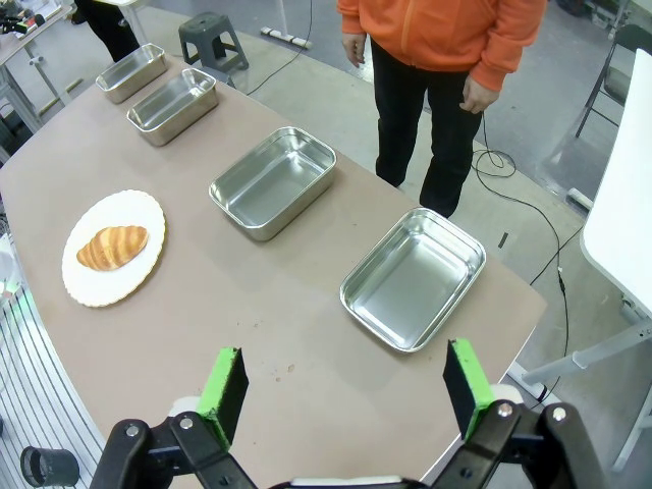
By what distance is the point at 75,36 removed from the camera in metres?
2.85

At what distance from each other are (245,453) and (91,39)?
4017mm

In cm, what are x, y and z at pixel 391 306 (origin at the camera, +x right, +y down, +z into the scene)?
(8.9, 7.3, 49.3)

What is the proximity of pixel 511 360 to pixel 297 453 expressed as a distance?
30.8 centimetres

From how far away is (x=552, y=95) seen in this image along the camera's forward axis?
6.469 ft

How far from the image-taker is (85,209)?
619 millimetres

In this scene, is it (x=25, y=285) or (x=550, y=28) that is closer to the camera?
(x=25, y=285)

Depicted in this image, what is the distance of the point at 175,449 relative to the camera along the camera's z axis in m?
0.09

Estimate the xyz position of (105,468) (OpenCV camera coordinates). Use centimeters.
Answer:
(-5.7, 5.6, 7.1)

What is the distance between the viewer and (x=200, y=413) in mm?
98

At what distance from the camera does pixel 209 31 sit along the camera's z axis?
1.84 m

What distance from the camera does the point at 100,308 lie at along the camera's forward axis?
519 millimetres

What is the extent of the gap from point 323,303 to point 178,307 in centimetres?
21.6

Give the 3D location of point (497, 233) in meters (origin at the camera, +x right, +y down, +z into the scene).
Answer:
(0.774, -0.084, 1.538)

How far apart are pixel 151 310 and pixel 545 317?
145.4cm

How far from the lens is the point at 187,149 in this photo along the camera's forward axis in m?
0.66

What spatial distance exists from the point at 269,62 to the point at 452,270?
2274mm

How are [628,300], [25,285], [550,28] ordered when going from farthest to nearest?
1. [550,28]
2. [628,300]
3. [25,285]

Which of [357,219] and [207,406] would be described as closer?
[207,406]

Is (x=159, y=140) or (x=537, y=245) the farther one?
(x=537, y=245)

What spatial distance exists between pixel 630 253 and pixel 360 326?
1.677ft

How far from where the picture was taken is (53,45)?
2.86 metres

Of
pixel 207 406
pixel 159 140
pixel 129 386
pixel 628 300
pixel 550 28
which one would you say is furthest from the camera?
pixel 550 28
